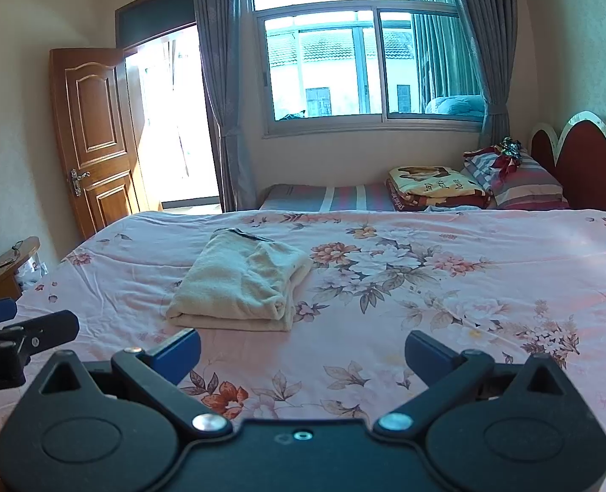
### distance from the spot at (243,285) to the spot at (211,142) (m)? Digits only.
1.946

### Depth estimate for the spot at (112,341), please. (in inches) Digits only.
17.0

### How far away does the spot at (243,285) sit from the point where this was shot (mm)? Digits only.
480

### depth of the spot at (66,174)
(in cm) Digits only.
167.9

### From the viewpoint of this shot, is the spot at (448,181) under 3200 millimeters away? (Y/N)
Y

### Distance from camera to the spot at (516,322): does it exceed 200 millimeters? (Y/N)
Y

